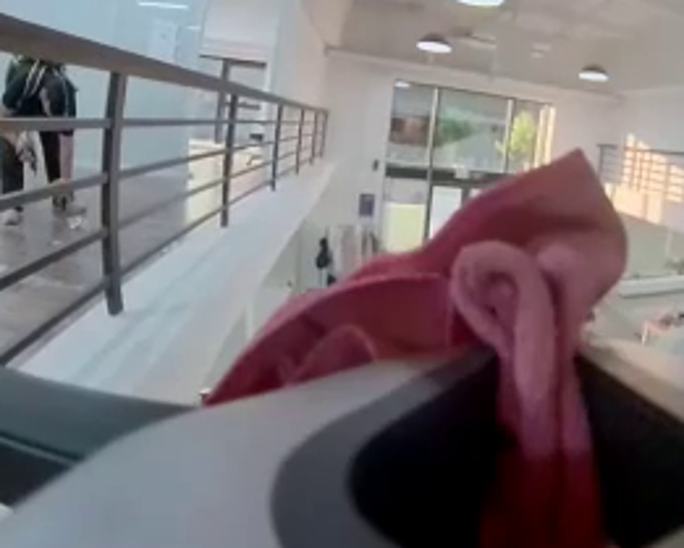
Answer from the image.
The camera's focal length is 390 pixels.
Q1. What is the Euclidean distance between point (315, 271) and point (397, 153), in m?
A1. Roughly 2.599 m.

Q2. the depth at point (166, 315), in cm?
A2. Around 153.4 cm.

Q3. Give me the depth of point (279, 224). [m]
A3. Somewhere near 3.124 m.

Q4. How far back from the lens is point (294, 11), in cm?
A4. 381.6 cm from the camera.

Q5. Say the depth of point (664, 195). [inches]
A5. 186.1 in, roughly.

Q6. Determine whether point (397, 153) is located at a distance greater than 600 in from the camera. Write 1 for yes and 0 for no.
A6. 0

